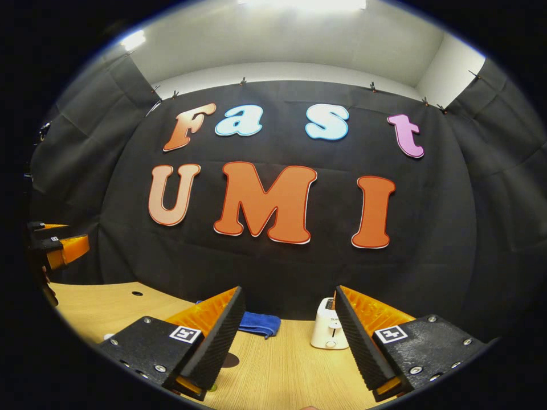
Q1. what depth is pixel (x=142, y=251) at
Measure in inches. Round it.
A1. Its depth is about 26in.

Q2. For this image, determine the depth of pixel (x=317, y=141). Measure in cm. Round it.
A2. Somewhere near 70cm.

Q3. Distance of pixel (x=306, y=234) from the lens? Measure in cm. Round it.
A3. Approximately 61cm.

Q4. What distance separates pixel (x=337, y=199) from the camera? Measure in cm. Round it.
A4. It's about 63cm away.

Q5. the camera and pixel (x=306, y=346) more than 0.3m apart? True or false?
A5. True.

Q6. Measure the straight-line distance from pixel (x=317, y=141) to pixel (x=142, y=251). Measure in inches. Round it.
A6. It comes to 38in.

